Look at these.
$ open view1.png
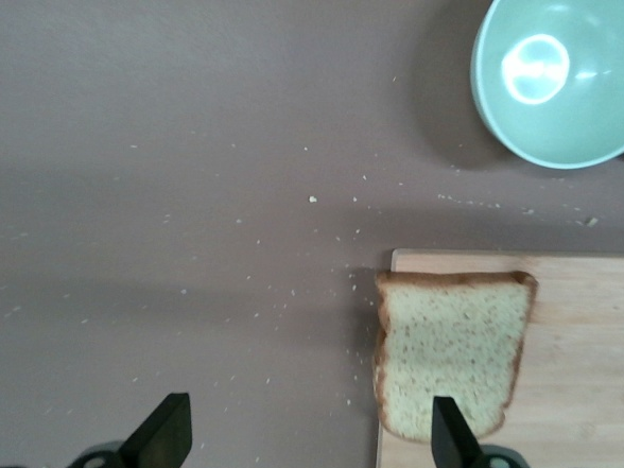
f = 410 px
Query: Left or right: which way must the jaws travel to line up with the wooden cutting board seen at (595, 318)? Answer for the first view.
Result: right
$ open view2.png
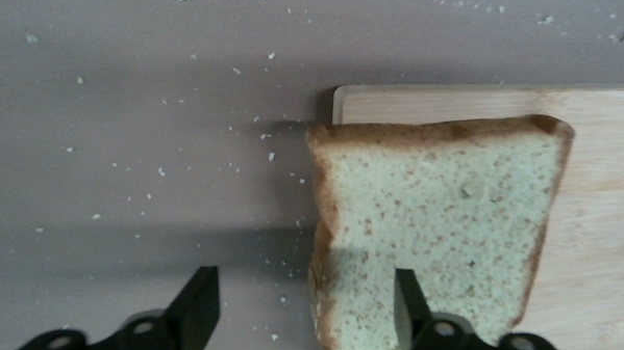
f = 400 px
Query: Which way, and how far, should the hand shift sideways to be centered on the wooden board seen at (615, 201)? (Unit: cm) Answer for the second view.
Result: 16.3 cm right
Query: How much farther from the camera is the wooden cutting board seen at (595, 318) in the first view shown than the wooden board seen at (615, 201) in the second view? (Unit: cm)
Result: 10.2 cm
